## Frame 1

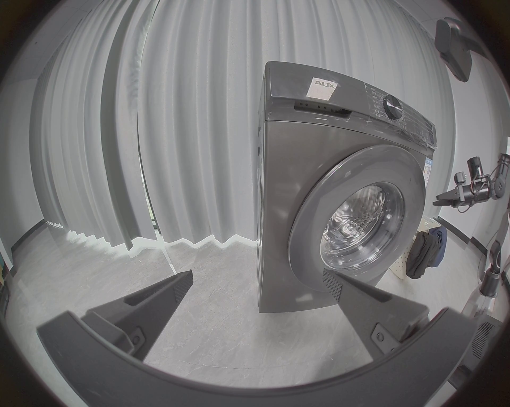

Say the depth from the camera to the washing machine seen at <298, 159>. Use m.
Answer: About 0.257 meters.
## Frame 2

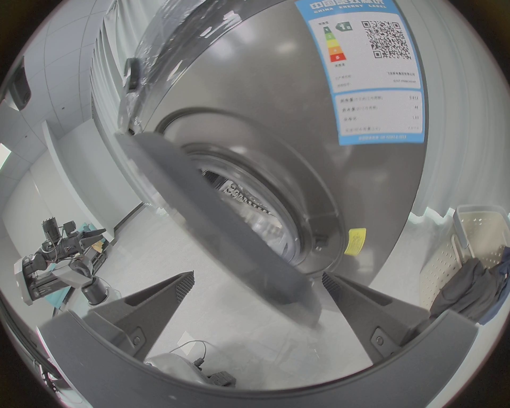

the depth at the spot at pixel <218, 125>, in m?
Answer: About 0.132 meters.
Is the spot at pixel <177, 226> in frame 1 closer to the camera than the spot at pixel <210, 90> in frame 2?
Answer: No.
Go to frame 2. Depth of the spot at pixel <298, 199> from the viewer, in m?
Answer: About 0.152 meters.
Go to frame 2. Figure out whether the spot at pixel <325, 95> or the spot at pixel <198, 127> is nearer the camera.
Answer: The spot at pixel <325, 95>.
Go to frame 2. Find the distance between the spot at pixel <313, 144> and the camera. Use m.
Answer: About 0.098 meters.
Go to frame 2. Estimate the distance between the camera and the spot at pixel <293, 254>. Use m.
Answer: About 0.230 meters.
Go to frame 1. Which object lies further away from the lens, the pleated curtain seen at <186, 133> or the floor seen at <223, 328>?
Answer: The pleated curtain.
